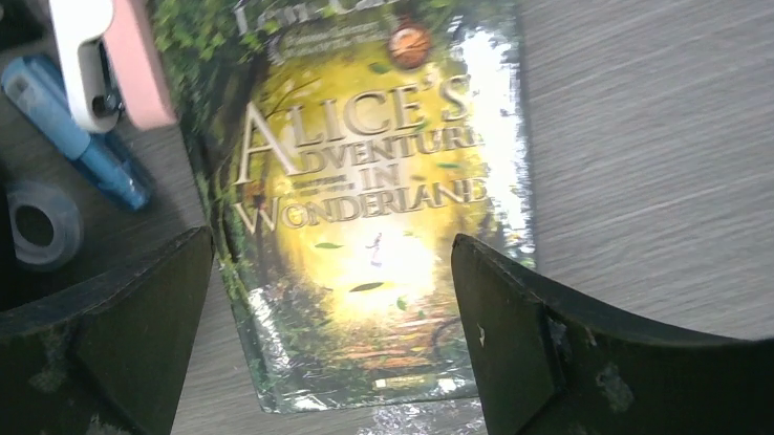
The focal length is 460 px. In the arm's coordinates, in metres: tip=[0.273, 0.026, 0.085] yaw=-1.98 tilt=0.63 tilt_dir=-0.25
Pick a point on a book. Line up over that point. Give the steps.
Book: pixel (340, 55)
Going straight down, the gripper lands at: (346, 197)
Offset right in the image ≈ -0.003 m
Offset up in the image ≈ 0.062 m
Image right, in the arm's axes = (cos(yaw), sin(yaw)) = (cos(-1.98), sin(-1.98)) = (-0.398, -0.917)
Image up, in the arm's axes = (-sin(yaw), cos(yaw)) = (0.917, -0.398)
Move = offset right × image right + offset up × image up = -0.003 × (-0.398, -0.917) + 0.062 × (0.917, -0.398) = (0.058, -0.022) m
New position = tip + move = (0.273, 0.026) + (0.058, -0.022) = (0.331, 0.004) m
Distance to move = √(0.058² + (-0.022)²) = 0.062 m
Lined up to begin with (within 0.02 m)? 0.062 ≥ 0.02, so no
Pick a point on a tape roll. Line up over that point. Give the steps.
Tape roll: pixel (30, 195)
Going straight down, the gripper lands at: (346, 197)
Offset right in the image ≈ -0.163 m
Offset up in the image ≈ -0.006 m
Image right, in the arm's axes = (cos(yaw), sin(yaw)) = (cos(-1.98), sin(-1.98)) = (-0.398, -0.917)
Image up, in the arm's axes = (-sin(yaw), cos(yaw)) = (0.917, -0.398)
Move = offset right × image right + offset up × image up = -0.163 × (-0.398, -0.917) + (-0.006) × (0.917, -0.398) = (0.059, 0.152) m
New position = tip + move = (0.273, 0.026) + (0.059, 0.152) = (0.332, 0.178) m
Distance to move = √(0.059² + 0.152²) = 0.163 m
Lined up to begin with (within 0.02 m)? 0.163 ≥ 0.02, so no
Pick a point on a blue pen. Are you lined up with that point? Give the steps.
Blue pen: pixel (95, 153)
Going straight down, the gripper lands at: (346, 197)
Offset right in the image ≈ -0.119 m
Offset up in the image ≈ 0.018 m
Image right, in the arm's axes = (cos(yaw), sin(yaw)) = (cos(-1.98), sin(-1.98)) = (-0.398, -0.917)
Image up, in the arm's axes = (-sin(yaw), cos(yaw)) = (0.917, -0.398)
Move = offset right × image right + offset up × image up = -0.119 × (-0.398, -0.917) + 0.018 × (0.917, -0.398) = (0.064, 0.102) m
New position = tip + move = (0.273, 0.026) + (0.064, 0.102) = (0.337, 0.128) m
Distance to move = √(0.064² + 0.102²) = 0.120 m
Lined up (within 0.02 m)? 0.120 ≥ 0.02, so no
